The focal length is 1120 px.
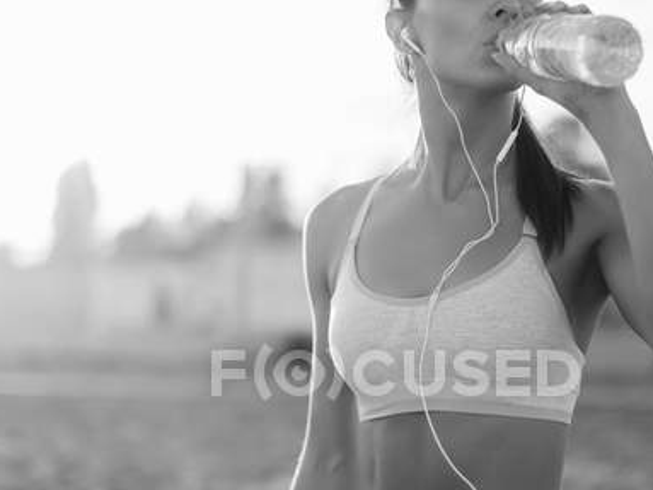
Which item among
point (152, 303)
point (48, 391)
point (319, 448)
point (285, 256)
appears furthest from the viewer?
point (152, 303)

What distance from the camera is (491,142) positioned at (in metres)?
1.83

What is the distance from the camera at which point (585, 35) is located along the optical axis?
1.26m

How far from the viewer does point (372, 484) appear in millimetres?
1811

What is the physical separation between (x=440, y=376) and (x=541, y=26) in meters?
0.55

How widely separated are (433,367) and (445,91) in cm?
46

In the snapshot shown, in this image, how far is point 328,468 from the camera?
1931mm

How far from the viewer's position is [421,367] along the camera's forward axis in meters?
1.67

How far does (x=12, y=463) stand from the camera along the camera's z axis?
8.65 metres

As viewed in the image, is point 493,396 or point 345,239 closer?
point 493,396

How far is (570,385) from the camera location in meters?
1.66

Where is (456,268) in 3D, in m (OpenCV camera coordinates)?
(0.20, 0.04, 1.71)

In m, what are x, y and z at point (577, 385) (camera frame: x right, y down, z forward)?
(0.39, 0.22, 1.70)

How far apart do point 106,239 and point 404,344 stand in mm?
21197

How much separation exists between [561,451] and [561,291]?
26cm

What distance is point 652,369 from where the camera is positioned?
56.5 feet

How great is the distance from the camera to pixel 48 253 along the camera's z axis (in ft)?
71.9

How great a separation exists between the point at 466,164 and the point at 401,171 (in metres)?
0.19

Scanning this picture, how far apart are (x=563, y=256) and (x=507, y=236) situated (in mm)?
103

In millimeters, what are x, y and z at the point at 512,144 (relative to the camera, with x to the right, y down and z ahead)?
(301, -163, 1795)

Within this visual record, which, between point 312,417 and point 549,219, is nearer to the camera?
point 549,219

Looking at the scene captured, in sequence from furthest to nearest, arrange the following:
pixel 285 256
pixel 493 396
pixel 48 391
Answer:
pixel 285 256
pixel 48 391
pixel 493 396

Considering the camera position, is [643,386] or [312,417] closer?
[312,417]
